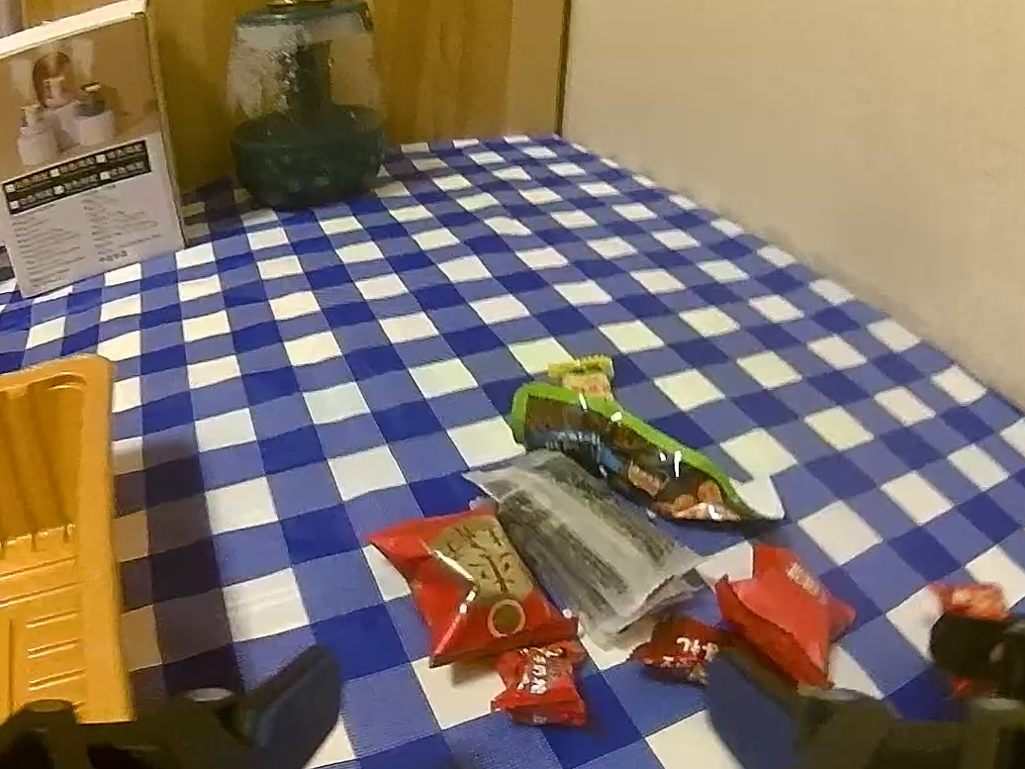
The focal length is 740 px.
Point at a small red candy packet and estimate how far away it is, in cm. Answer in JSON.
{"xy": [477, 596], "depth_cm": 22.6}
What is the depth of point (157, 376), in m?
0.358
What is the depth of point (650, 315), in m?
0.423
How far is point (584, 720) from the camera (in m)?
0.208
